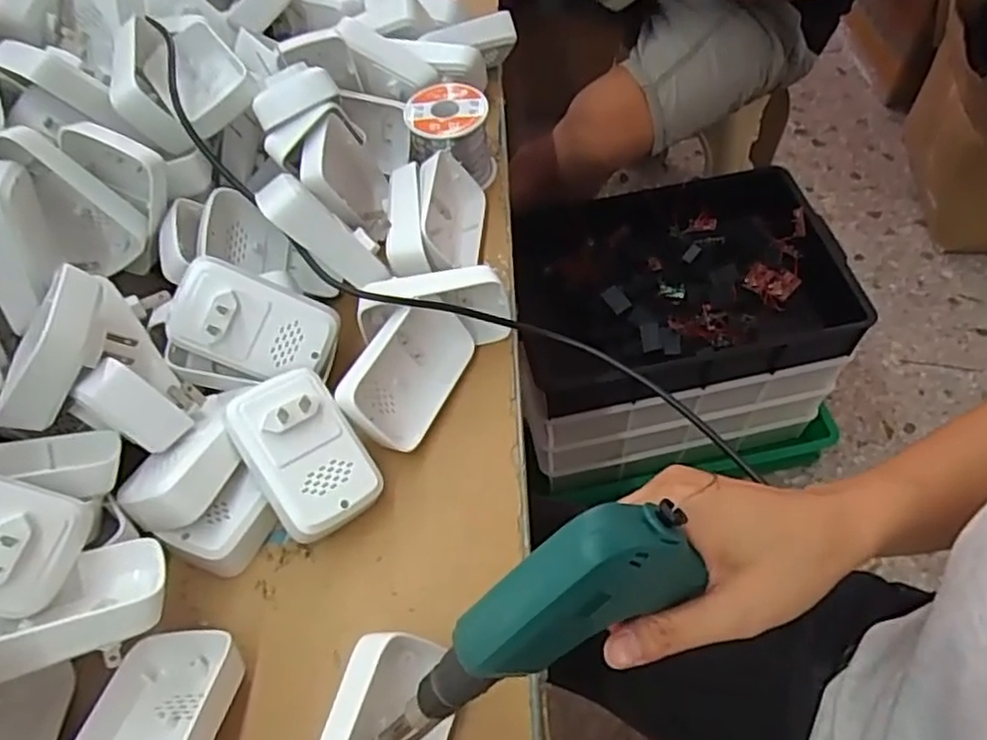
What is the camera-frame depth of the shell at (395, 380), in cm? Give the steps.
Edge pixels: (449, 314), (372, 441)
Actual size across the view ≈ 9.5 cm
Size in the image = sqrt((449 - 372)^2 + (441 - 314)^2) = 149 px
Focal length ≈ 690 px
Depth = focal length * actual size / size in the image = 690 * 9.5 / 149 = 44.0 cm
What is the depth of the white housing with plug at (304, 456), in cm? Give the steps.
Edge pixels: (259, 384), (344, 527)
Actual size across the view ≈ 9.4 cm
Size in the image = sqrt((344 - 259)^2 + (527 - 384)^2) = 166 px
Depth = focal length * actual size / size in the image = 690 * 9.4 / 166 = 39.1 cm
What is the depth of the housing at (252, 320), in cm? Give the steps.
Edge pixels: (169, 303), (331, 368)
Actual size across the view ≈ 10.7 cm
Size in the image = sqrt((331 - 169)^2 + (368 - 303)^2) = 175 px
Depth = focal length * actual size / size in the image = 690 * 10.7 / 175 = 42.2 cm
